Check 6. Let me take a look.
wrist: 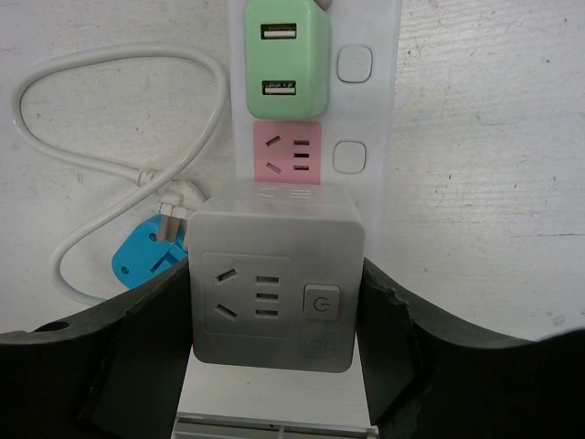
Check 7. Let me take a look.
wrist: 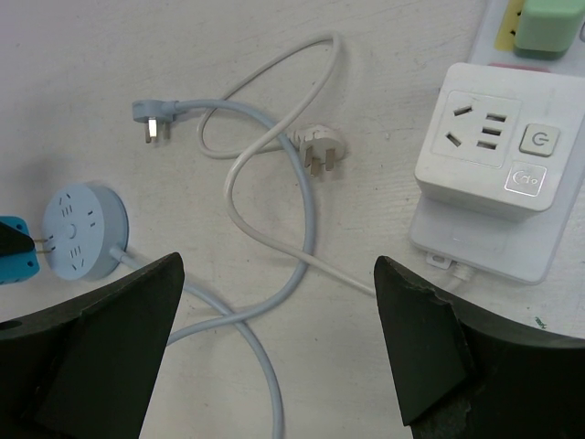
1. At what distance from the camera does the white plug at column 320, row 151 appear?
26.9 centimeters
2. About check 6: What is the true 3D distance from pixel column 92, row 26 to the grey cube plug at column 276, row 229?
18.3 centimeters
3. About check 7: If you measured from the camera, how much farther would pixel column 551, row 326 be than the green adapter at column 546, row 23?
4.6 centimeters
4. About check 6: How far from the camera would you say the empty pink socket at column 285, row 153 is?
18.0 centimeters
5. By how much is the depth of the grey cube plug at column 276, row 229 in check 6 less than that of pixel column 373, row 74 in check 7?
15.9 centimeters
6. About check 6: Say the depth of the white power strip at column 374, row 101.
16.4 centimeters
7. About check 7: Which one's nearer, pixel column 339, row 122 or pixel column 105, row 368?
pixel column 105, row 368
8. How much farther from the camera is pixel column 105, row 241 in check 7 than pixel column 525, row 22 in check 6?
17.9 centimeters
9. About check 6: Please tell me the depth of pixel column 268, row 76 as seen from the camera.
12.6 centimeters
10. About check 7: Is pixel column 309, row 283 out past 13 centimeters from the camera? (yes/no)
yes
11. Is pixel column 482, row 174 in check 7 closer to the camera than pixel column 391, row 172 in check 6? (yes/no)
yes
